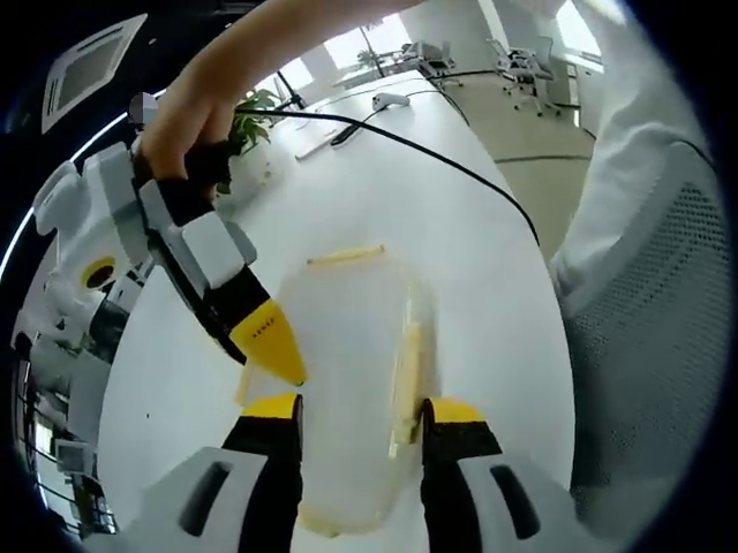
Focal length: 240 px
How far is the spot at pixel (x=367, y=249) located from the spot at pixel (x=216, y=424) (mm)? ~285 mm
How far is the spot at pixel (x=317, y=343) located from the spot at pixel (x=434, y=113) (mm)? ~569 mm
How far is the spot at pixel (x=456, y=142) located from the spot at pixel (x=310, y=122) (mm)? ~826 mm
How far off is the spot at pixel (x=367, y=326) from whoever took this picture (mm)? Depth: 222 mm.
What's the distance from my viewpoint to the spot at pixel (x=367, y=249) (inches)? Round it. 11 in from the camera.
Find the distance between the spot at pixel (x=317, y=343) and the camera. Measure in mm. Around 232 mm.
